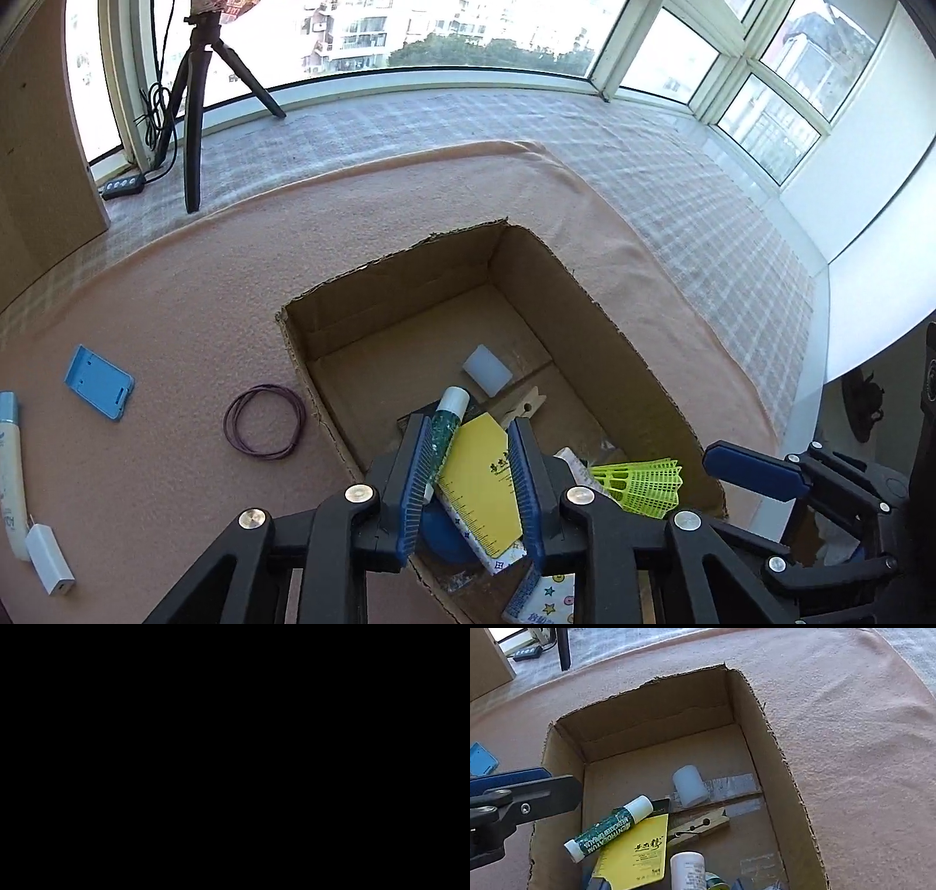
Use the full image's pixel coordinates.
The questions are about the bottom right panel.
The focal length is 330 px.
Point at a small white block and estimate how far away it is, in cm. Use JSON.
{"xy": [690, 787], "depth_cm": 25.1}
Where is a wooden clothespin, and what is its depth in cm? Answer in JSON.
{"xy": [701, 829], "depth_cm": 23.6}
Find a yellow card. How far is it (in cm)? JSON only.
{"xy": [639, 858], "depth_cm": 21.4}
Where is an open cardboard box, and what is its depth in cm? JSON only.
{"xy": [647, 688], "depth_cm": 25.8}
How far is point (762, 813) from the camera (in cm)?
23.9
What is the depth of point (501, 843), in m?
0.10
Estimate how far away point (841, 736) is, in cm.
25.7
